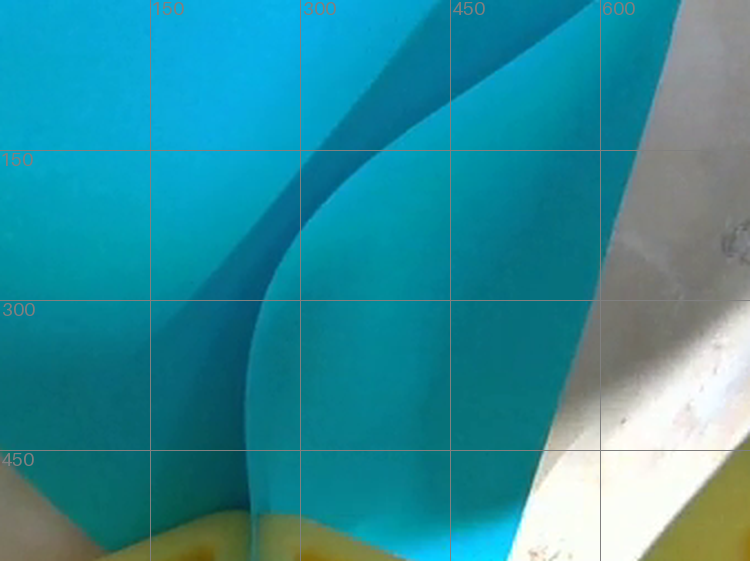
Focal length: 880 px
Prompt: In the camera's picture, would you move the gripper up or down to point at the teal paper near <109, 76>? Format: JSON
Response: {"estimate": "up"}

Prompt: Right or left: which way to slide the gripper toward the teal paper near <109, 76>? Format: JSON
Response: {"estimate": "left"}

